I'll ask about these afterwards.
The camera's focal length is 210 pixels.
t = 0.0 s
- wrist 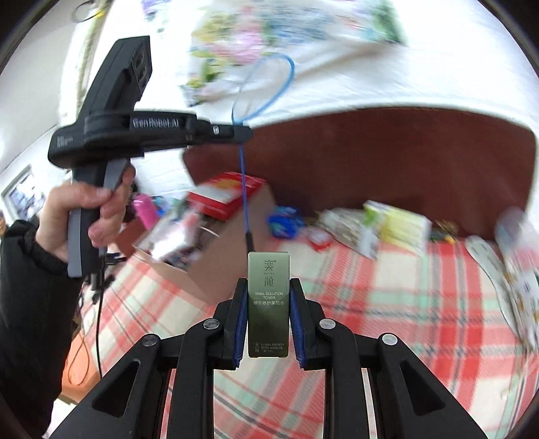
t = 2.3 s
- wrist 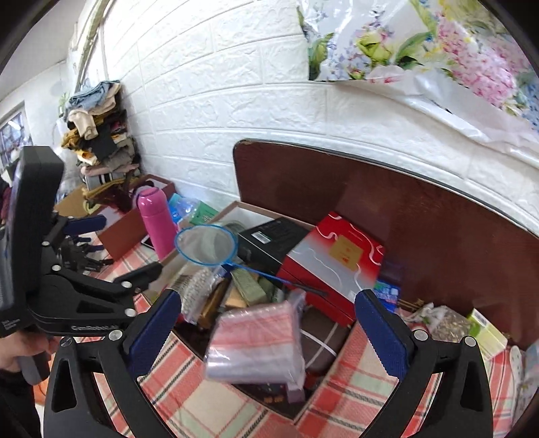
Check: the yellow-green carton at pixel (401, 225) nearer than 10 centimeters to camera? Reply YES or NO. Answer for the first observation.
NO
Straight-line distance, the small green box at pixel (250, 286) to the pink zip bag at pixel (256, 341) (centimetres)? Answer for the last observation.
7.9 centimeters
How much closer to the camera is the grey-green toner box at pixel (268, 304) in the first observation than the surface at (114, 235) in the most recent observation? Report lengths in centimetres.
34.3 centimeters
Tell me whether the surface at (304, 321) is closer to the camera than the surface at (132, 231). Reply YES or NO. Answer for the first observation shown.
YES
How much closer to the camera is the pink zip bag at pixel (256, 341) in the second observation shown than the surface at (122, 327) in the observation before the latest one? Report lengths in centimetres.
22.4 centimeters
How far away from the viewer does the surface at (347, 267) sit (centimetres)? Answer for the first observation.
33.7 centimeters
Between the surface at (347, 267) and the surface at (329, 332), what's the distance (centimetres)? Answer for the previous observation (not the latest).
28.9 centimeters
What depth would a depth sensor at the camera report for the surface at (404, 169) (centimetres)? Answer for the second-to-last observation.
26.9 centimeters
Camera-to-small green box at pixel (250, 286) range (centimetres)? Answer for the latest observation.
24.3 centimeters
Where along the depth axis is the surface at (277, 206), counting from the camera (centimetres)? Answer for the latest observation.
36.6 centimeters
